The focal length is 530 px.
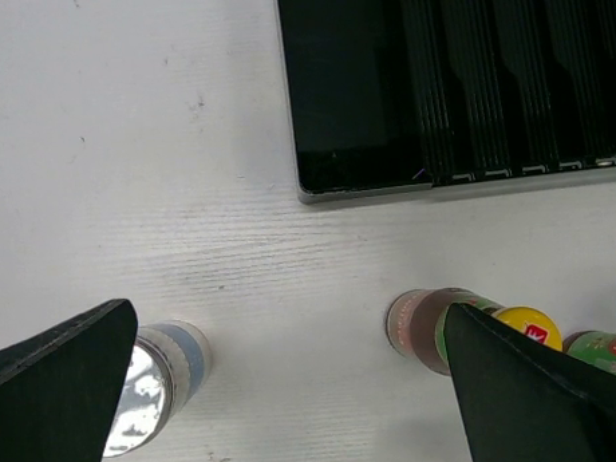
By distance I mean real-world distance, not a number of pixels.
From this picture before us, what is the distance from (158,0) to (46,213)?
0.626ft

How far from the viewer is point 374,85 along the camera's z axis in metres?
0.408

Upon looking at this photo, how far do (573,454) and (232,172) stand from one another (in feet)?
1.171

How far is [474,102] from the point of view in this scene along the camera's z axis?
411 millimetres

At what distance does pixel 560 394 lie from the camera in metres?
0.080

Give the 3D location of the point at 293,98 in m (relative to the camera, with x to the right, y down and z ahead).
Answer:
(-0.011, -0.100, 0.399)

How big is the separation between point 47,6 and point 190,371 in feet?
1.038

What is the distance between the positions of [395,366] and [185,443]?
168 mm

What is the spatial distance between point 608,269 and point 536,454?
0.380m

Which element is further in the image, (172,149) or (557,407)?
(172,149)

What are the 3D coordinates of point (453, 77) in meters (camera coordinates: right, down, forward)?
(0.114, -0.120, 0.413)

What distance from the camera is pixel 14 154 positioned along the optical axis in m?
0.404

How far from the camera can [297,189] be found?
0.377 m

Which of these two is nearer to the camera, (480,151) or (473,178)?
(473,178)

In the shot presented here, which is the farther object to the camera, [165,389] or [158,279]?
[158,279]

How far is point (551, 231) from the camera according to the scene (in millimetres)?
414

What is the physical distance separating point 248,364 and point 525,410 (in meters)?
0.318

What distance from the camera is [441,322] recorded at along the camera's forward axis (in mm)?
278

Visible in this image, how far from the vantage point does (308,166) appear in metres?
0.381

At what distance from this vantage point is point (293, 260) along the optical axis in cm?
40.3

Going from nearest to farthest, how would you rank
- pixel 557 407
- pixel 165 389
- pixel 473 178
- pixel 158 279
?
pixel 557 407 → pixel 165 389 → pixel 473 178 → pixel 158 279

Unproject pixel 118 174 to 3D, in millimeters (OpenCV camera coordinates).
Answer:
(-146, -43, 406)

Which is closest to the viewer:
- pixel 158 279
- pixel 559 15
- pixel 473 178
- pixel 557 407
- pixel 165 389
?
pixel 557 407
